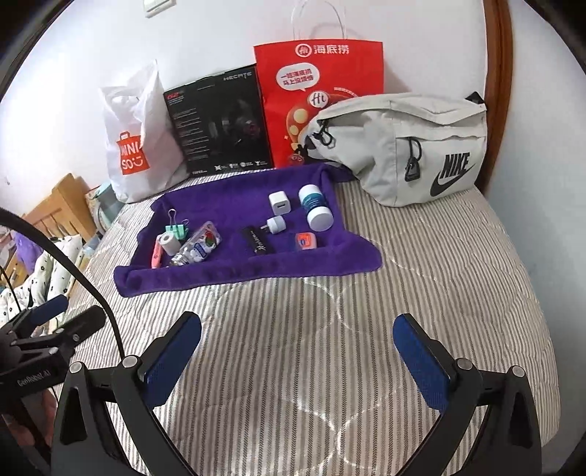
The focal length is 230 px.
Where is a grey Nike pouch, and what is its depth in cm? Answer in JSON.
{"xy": [410, 147], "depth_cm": 27.3}
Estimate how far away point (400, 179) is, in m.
0.30
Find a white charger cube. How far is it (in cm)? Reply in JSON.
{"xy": [279, 202], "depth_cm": 34.5}
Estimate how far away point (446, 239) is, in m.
0.30
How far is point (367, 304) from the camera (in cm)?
25.1
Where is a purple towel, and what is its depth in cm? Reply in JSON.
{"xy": [234, 202], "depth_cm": 40.2}
